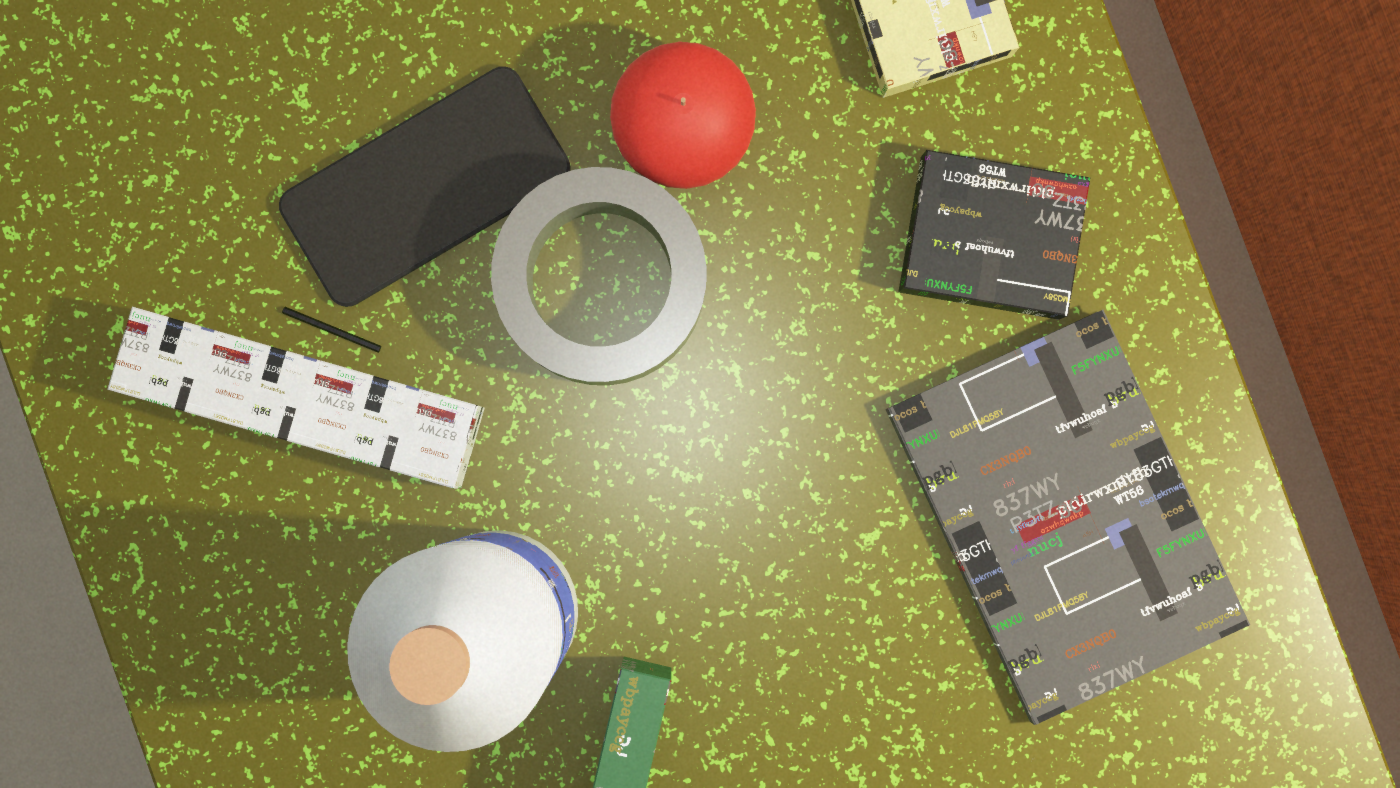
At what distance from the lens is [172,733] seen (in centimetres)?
111.0

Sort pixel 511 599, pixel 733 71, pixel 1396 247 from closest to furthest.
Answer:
pixel 511 599
pixel 733 71
pixel 1396 247

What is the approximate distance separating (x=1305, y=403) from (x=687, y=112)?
0.933 metres

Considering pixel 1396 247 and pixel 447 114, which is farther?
pixel 1396 247

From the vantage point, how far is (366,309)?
112.0 cm

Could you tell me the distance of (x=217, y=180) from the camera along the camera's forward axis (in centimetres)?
112.1

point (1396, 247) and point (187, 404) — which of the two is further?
point (1396, 247)

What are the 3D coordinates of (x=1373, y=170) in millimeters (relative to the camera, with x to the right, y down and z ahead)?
(479, -159, 1461)

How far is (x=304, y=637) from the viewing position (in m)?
1.113

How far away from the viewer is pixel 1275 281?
1763 mm

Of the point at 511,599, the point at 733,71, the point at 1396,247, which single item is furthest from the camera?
the point at 1396,247

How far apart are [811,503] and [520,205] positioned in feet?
0.740

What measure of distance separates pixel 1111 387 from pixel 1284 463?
75.7 centimetres

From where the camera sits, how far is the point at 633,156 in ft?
3.524

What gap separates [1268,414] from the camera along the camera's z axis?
1.804 meters

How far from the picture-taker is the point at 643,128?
3.478ft

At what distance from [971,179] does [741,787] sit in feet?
1.149

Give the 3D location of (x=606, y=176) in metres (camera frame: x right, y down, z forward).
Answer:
(-0.049, -0.114, 1.076)

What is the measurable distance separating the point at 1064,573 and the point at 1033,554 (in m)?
0.019

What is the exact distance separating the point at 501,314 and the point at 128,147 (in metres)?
0.233

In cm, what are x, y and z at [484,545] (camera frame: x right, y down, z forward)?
(-9.7, 6.9, 92.9)

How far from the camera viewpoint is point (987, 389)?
1107mm

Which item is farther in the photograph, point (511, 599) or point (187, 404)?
point (187, 404)
